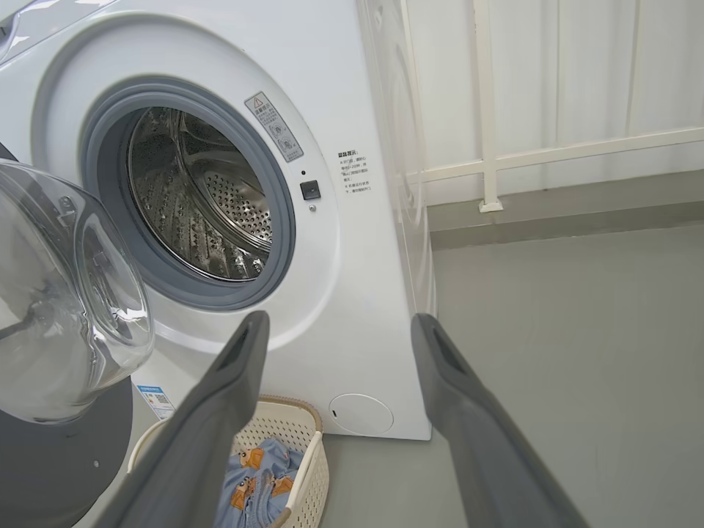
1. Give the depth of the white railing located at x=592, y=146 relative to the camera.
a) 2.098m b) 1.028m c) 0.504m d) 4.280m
b) 1.028m
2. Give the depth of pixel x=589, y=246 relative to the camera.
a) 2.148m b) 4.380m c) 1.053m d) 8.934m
c) 1.053m
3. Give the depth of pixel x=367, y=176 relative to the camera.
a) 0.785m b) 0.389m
b) 0.389m
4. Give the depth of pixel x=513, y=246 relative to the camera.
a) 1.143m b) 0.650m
a) 1.143m
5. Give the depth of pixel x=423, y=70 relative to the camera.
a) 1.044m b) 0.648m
a) 1.044m
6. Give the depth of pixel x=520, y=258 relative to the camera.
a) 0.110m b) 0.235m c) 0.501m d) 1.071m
d) 1.071m
